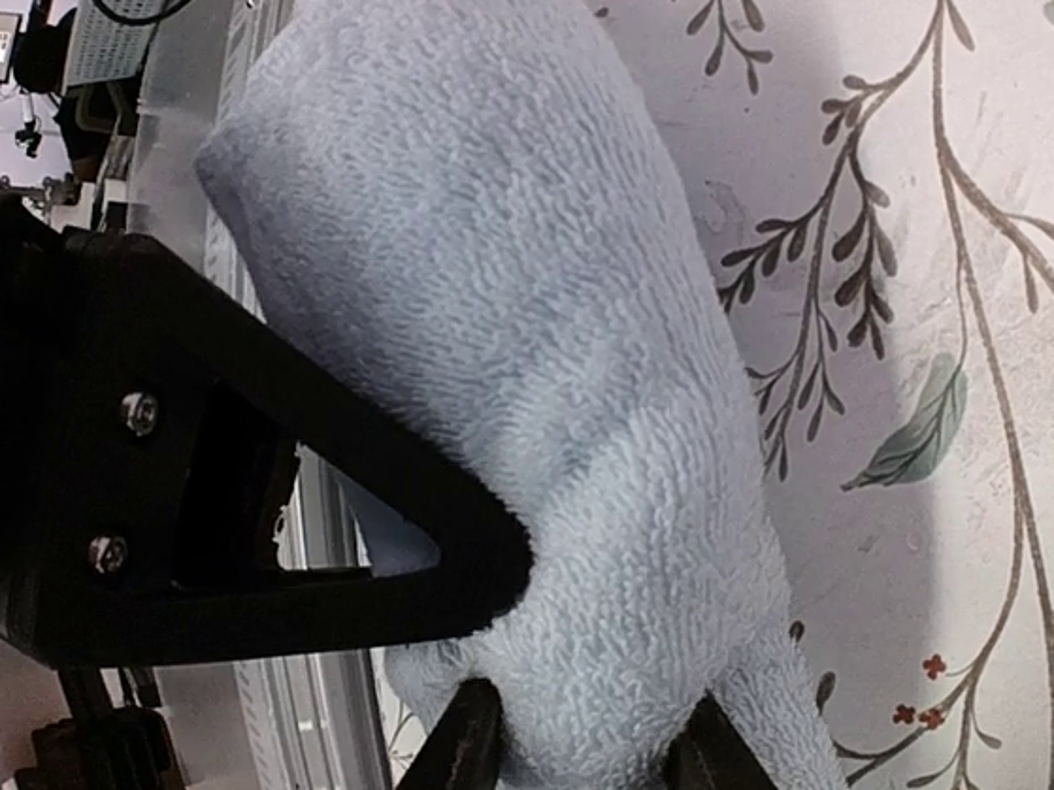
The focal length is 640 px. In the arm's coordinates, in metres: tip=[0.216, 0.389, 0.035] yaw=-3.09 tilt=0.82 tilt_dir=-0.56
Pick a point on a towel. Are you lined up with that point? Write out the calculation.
Towel: pixel (440, 174)
Where the gripper would land if lowered straight down: (583, 701)
Error right in the image ≈ 0.000 m
Error up in the image ≈ 0.077 m
Image right, in the arm's axes = (cos(yaw), sin(yaw)) = (cos(-3.09), sin(-3.09)) = (-0.999, -0.052)
Image up, in the arm's axes = (-sin(yaw), cos(yaw)) = (0.052, -0.999)
Move = error right · image right + error up · image up = 0.000 · (-0.999, -0.052) + 0.077 · (0.052, -0.999) = (0.004, -0.077) m
Target = tip + move = (0.216, 0.389) + (0.004, -0.077) = (0.220, 0.312) m
Length of the move = √(0.004² + (-0.077)²) = 0.077 m
Lined up (within 0.02 m)? 0.077 ≥ 0.02, so no
